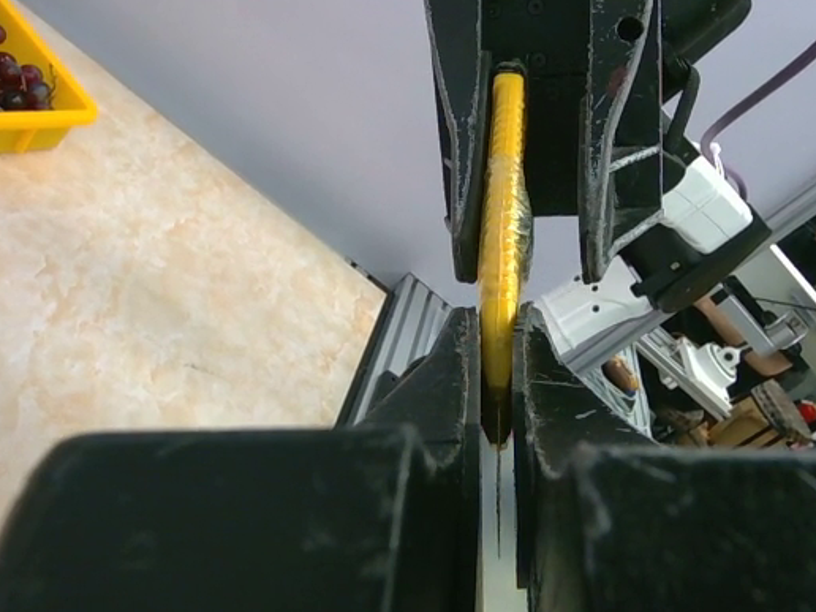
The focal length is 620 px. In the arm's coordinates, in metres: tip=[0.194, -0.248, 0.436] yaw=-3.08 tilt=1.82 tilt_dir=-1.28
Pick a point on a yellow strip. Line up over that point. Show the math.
Yellow strip: at (502, 211)
Where the gripper would land: below the picture
Error right in the picture ≈ -0.015 m
Error up in the picture ≈ 0.013 m
Picture right, in the arm's axes = (cos(yaw), sin(yaw)) = (cos(-3.08), sin(-3.08)) = (-0.998, -0.062)
Picture up, in the arm's axes = (-sin(yaw), cos(yaw)) = (0.062, -0.998)
Move = error right · picture right + error up · picture up = -0.015 · (-0.998, -0.062) + 0.013 · (0.062, -0.998) = (0.016, -0.012) m
New position = tip + move = (0.194, -0.248) + (0.016, -0.012) = (0.210, -0.260) m
Distance to move = √(0.016² + (-0.012)²) = 0.02000 m
Lined up before the move (within 0.02 m)? 0.02000 ≥ 0.02, so no
